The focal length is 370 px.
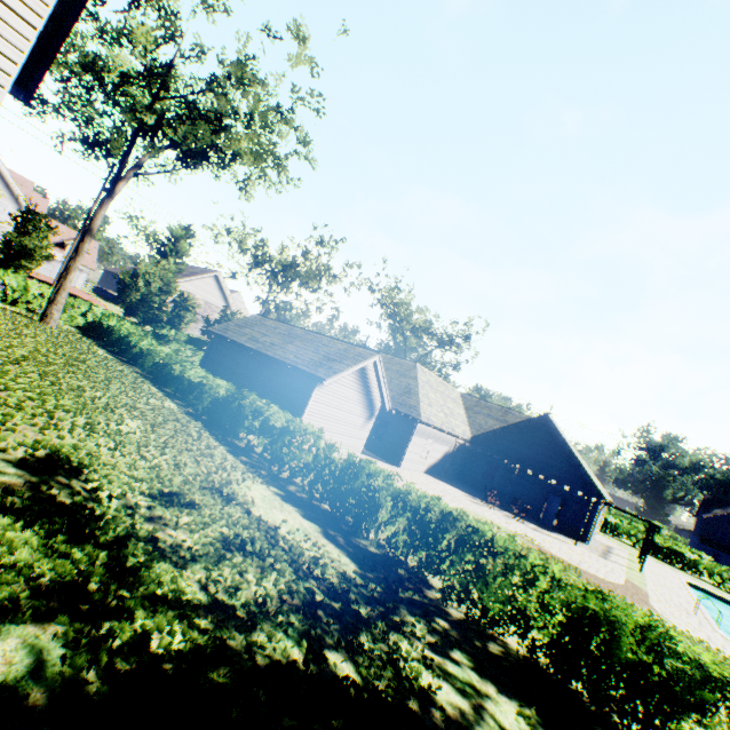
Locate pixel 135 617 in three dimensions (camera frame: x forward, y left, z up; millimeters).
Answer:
(3298, 2066, -2274)

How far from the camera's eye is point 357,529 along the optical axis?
378 inches

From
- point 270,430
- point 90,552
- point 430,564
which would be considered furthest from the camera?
point 270,430

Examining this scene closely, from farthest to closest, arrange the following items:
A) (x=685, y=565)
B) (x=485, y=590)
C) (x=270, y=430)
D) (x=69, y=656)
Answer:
(x=685, y=565) → (x=270, y=430) → (x=485, y=590) → (x=69, y=656)

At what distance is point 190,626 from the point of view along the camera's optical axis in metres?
3.74

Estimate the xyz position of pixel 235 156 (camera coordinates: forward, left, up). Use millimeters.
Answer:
(25695, 9107, 14639)

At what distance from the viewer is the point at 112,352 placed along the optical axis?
2146 centimetres

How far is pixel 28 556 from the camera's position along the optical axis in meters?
3.18

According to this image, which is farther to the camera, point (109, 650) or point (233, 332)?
point (233, 332)

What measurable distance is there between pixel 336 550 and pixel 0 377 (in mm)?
7569

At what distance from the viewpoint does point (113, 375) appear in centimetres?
1399

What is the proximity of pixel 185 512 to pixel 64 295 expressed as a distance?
21.9 metres

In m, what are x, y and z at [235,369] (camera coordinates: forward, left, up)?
(20.52, 7.27, -0.23)

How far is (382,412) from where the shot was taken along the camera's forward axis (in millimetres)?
26030

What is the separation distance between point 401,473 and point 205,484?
53.9 feet

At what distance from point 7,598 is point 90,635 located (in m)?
0.68

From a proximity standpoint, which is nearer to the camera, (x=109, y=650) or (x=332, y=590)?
(x=109, y=650)

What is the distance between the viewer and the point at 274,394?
59.0ft

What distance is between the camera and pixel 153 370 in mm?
18923

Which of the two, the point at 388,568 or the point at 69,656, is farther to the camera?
the point at 388,568

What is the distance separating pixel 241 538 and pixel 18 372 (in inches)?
254

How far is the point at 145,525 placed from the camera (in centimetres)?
508

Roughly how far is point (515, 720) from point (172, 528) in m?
5.64
